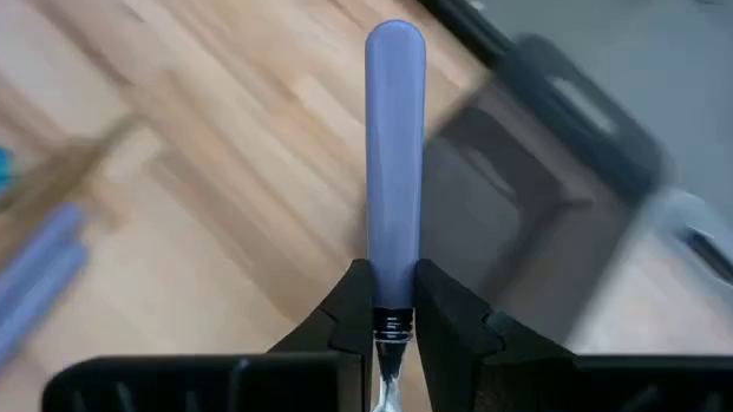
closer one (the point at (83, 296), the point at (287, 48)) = The point at (83, 296)
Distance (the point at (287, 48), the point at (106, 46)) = 5.1 in
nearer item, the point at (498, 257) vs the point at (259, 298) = The point at (259, 298)
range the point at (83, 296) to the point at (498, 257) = 11.1 in
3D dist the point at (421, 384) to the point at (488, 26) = 11.9 in
